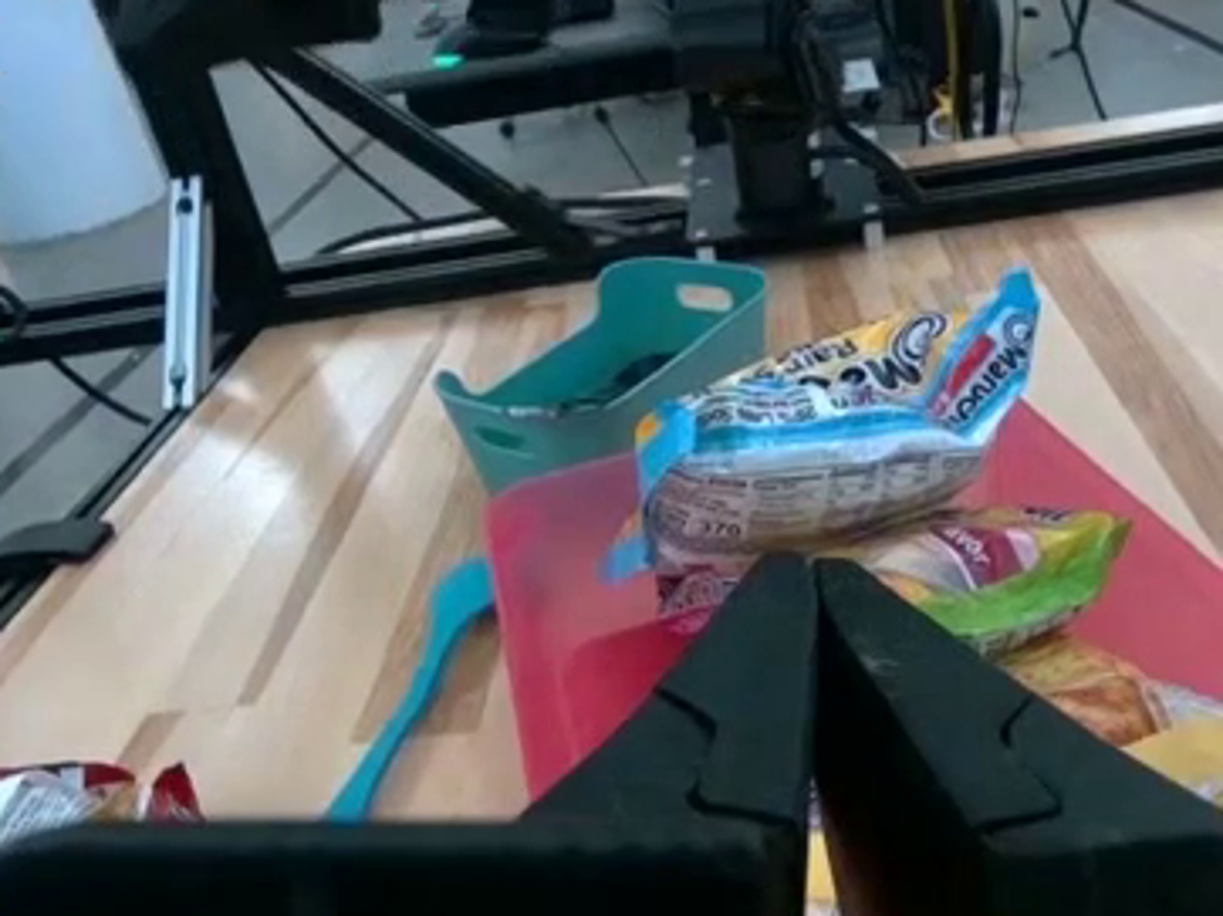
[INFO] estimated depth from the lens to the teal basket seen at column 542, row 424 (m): 0.44
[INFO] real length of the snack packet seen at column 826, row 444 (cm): 11
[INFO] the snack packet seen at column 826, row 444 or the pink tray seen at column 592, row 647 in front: snack packet
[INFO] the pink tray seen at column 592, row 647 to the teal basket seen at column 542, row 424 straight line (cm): 10
